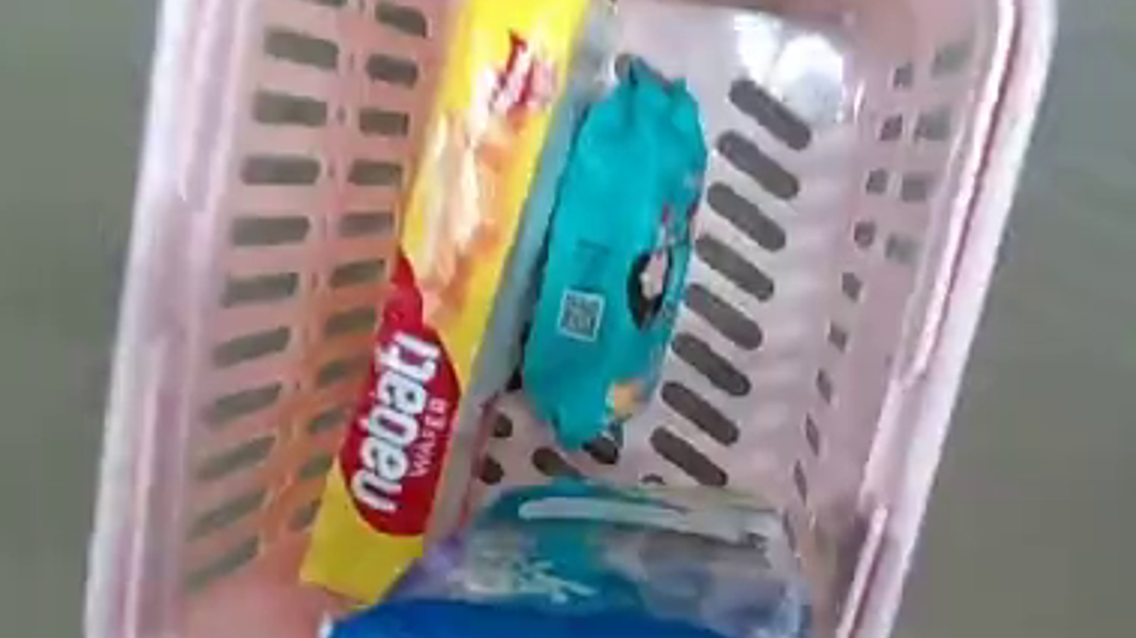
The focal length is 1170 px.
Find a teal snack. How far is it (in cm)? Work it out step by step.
Position in the image: (639, 163)
Endpoints: (578, 444), (657, 75)
Apparent size = sqrt((657 - 578)^2 + (444 - 75)^2) = 377 px
Actual size: about 12.3 cm
Depth = focal length * actual size / apparent size = 1170 * 12.3 / 377 = 38.2 cm
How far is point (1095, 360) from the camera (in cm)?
41.1
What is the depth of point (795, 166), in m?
0.406
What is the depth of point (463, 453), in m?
0.358
